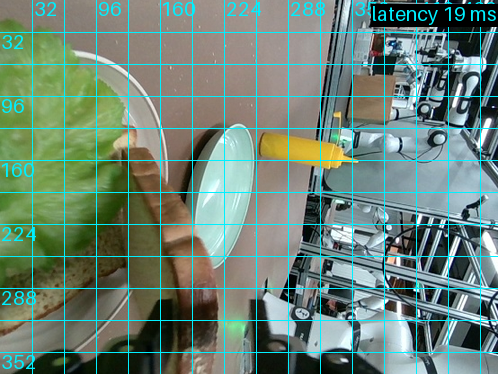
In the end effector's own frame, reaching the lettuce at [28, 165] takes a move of 9.3 cm to the left, 7.2 cm up and 1.6 cm forward.
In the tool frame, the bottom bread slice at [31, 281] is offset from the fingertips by 11.1 cm to the left, 0.1 cm up and 4.4 cm forward.
